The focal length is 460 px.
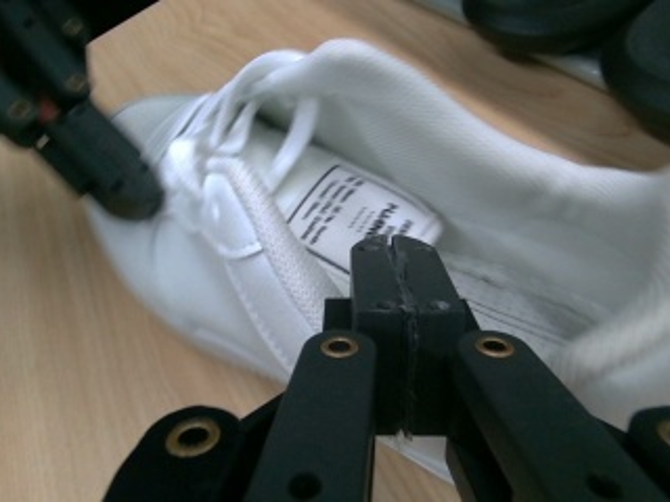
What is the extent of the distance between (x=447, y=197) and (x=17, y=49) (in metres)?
0.15

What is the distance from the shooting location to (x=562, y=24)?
210mm

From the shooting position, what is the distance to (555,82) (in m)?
0.23

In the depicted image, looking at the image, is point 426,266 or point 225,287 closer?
point 426,266

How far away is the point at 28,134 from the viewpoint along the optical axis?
0.15 meters

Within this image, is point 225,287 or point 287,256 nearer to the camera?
point 287,256

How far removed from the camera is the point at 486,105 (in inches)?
9.40

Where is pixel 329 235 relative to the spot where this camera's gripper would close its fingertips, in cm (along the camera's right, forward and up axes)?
(-1.5, 2.9, 1.1)

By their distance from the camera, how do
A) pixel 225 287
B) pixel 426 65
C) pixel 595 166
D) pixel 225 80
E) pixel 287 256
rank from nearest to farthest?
pixel 287 256 → pixel 225 287 → pixel 595 166 → pixel 426 65 → pixel 225 80

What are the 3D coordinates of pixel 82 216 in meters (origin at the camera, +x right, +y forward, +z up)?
(-0.158, 0.292, 0.022)

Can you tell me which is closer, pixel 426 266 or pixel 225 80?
pixel 426 266

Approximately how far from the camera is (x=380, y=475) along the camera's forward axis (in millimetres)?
156

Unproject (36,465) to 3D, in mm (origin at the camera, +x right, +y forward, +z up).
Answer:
(-130, 202, -94)

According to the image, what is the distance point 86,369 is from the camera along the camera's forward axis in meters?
0.22

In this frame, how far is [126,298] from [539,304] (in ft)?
0.65

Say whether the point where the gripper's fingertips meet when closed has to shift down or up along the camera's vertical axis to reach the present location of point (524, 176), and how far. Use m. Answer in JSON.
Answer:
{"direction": "up", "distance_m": 0.027}

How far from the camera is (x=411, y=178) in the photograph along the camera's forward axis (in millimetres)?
151

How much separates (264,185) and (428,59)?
0.594ft

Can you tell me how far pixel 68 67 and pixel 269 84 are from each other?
0.233ft

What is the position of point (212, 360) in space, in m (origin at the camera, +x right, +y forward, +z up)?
(-0.054, 0.204, -0.049)

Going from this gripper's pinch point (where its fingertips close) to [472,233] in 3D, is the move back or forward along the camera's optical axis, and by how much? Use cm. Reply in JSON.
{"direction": "forward", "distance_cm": 4.6}

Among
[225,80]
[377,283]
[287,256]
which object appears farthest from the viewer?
[225,80]

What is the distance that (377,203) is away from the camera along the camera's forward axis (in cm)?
14.7

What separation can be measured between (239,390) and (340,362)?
0.14m

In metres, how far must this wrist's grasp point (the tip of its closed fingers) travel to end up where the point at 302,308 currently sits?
0.02

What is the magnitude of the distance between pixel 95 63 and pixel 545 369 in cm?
45.9

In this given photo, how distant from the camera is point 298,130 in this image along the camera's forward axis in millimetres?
153
